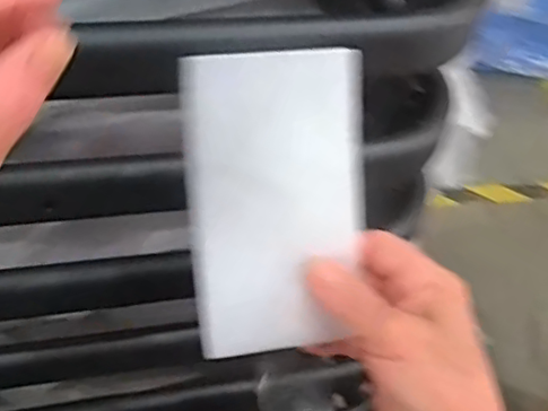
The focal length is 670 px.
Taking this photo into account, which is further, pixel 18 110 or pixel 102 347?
pixel 102 347

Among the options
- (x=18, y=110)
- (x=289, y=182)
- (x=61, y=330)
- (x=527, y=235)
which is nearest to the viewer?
(x=18, y=110)

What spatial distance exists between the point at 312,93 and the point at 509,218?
3.896 ft

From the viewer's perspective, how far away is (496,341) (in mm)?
1108

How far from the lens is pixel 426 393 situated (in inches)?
11.39

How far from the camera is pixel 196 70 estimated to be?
300 mm

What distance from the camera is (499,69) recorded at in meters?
1.645

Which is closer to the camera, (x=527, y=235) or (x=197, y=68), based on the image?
(x=197, y=68)

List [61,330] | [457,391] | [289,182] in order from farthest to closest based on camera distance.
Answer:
[61,330]
[289,182]
[457,391]

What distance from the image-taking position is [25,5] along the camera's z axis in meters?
0.209

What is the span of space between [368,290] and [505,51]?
1.454m

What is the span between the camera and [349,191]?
1.075ft

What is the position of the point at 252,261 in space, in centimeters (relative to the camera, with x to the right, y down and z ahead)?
(-1.0, 2.7, 32.3)

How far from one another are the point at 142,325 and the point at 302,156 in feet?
0.722

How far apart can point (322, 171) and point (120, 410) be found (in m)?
0.323

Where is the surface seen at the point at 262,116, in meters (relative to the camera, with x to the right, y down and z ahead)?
(-0.005, -0.041, 0.313)

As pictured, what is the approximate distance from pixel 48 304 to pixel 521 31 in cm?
145.1

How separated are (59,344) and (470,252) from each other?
38.73 inches

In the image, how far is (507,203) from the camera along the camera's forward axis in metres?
1.435

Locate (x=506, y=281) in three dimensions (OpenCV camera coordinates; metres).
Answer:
(0.429, 0.141, 1.250)

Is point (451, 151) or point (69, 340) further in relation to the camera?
point (451, 151)

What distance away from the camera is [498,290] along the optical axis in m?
1.225

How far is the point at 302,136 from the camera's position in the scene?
1.042 feet
